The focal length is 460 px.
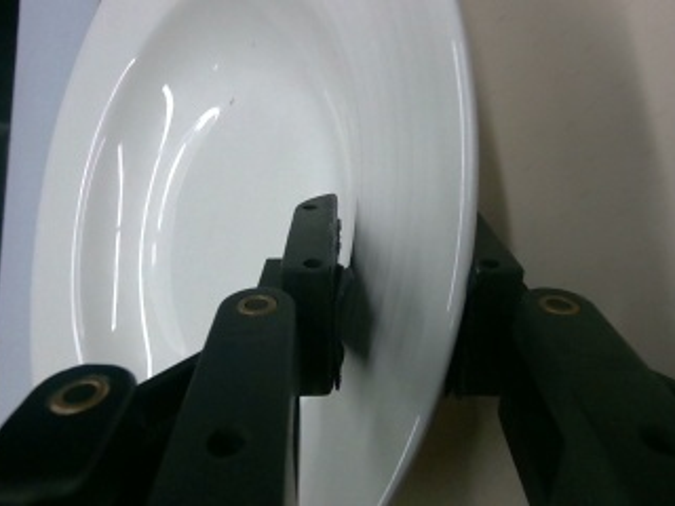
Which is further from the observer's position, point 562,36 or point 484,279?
point 562,36

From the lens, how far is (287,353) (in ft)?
0.210

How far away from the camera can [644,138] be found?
0.265 ft

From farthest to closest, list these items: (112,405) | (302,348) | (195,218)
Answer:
1. (195,218)
2. (302,348)
3. (112,405)

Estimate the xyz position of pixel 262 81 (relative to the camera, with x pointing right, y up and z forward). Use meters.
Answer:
(-0.023, 0.054, 0.143)

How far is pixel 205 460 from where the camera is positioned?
0.049 metres

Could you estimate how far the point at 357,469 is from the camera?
85 mm

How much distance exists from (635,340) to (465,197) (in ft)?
0.140

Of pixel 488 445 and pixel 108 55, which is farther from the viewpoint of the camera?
pixel 108 55

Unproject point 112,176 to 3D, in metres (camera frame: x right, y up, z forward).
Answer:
(-0.090, 0.031, 0.185)

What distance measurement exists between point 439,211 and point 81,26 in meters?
0.339

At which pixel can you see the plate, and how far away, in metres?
(222, 159), 0.162 metres

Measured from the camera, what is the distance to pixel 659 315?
0.254 feet

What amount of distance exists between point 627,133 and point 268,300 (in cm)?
7.2

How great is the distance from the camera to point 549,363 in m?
0.061

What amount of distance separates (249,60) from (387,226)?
93 millimetres

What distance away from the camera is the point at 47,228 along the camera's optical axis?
19.2cm

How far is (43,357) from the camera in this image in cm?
18.5
